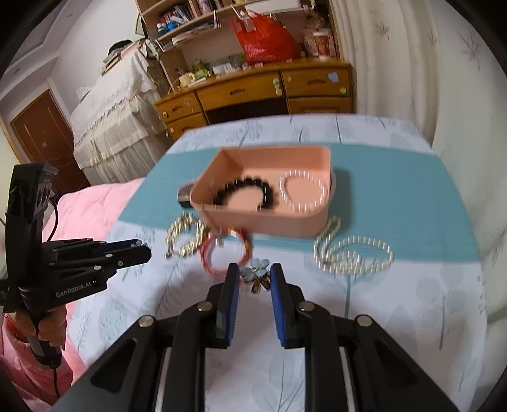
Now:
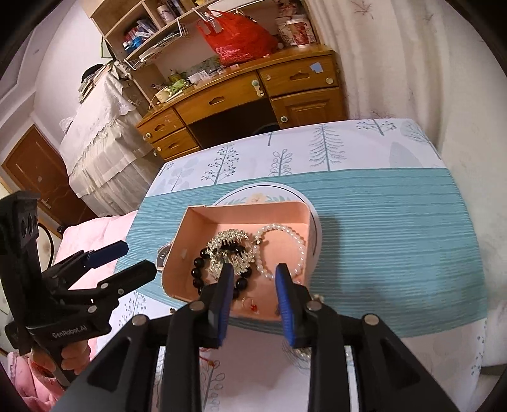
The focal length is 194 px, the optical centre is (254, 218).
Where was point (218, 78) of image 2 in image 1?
[242, 72]
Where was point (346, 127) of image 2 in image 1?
[356, 119]
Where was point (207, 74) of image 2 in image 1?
[231, 67]
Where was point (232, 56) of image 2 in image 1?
[258, 55]
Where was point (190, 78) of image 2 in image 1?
[214, 68]
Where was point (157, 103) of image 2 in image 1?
[177, 87]
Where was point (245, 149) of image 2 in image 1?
[269, 123]
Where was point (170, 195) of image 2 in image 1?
[193, 153]
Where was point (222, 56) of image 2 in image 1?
[249, 53]
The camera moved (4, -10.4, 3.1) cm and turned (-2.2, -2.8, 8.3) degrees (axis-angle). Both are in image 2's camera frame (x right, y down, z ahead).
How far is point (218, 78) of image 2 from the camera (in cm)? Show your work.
Same point in image 1: (242, 72)
Lens distortion: too large to triangulate
Depth: about 73.0 cm
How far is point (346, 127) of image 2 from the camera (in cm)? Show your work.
Same point in image 1: (356, 119)
Lens distortion: too large to triangulate
Depth: about 31.2 cm
